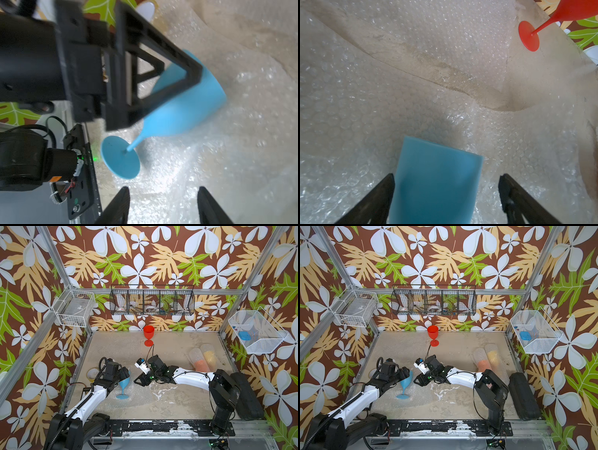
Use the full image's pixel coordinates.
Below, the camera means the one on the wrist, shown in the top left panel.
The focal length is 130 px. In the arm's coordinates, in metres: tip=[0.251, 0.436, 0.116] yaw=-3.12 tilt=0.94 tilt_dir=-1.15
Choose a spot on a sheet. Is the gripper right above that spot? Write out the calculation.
Sheet: pixel (164, 187)
Spot straight below the gripper: (199, 185)
Error right in the picture ≈ -0.056 m
Error up in the picture ≈ -0.005 m
Picture right, in the arm's axes = (cos(yaw), sin(yaw)) = (cos(-3.12), sin(-3.12)) = (-1.000, -0.022)
Picture up, in the arm's axes = (-sin(yaw), cos(yaw)) = (0.022, -1.000)
Move = error right · picture right + error up · picture up = -0.056 · (-1.000, -0.022) + (-0.005) · (0.022, -1.000) = (0.056, 0.006) m
Goal = tip + move = (0.251, 0.436) + (0.056, 0.006) = (0.307, 0.442) m
Distance to move = √(0.056² + 0.006²) = 0.056 m
Lined up (within 0.02 m)? 0.056 ≥ 0.02, so no
